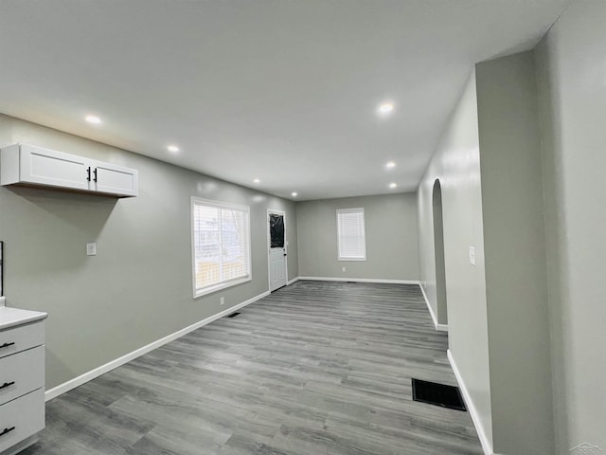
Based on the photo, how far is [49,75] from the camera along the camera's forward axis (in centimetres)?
158

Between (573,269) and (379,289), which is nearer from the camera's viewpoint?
(573,269)

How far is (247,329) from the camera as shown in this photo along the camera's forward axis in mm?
3777

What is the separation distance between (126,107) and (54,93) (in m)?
0.42

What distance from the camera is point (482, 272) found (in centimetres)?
154

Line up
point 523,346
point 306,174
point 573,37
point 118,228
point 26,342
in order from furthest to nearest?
point 306,174 → point 118,228 → point 26,342 → point 523,346 → point 573,37

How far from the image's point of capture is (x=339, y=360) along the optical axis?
276 cm

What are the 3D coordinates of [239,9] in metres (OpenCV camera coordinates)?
(-0.30, -1.01, 1.15)

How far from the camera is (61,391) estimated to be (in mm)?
2287

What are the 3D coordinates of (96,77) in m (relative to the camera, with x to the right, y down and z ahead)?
(-1.34, -0.97, 1.61)

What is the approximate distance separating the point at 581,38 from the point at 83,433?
3739 mm

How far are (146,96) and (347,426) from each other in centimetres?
284

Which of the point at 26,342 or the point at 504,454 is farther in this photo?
the point at 26,342

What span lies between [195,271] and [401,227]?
5280mm

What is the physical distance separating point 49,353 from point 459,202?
149 inches

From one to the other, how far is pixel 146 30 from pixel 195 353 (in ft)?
10.3

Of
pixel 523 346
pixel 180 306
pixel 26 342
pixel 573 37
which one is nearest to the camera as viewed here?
pixel 573 37

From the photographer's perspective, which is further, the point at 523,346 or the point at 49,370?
the point at 49,370

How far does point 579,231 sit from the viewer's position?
114cm

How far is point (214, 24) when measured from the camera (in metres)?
1.23

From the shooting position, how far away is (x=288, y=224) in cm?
727

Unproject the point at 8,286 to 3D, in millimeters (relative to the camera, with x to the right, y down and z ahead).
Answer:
(-2402, 482, 2025)

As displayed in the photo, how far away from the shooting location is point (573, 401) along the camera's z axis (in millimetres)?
1213
